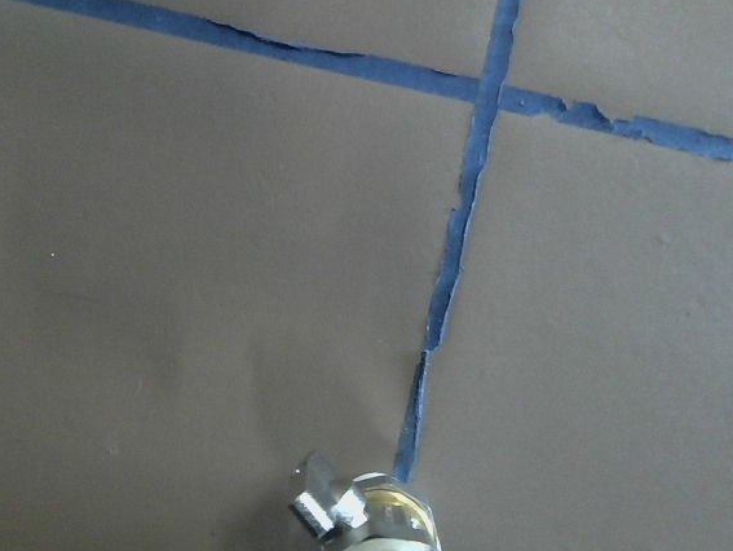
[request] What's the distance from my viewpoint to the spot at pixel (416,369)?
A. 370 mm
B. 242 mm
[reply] B
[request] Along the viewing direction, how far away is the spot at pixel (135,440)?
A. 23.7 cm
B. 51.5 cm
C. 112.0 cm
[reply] A
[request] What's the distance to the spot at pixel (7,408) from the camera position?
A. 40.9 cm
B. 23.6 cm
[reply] B
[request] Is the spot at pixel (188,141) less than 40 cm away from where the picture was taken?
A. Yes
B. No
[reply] A
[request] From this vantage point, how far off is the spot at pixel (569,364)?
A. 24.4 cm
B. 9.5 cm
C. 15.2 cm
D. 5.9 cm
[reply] A
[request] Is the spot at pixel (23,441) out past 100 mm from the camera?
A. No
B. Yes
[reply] B
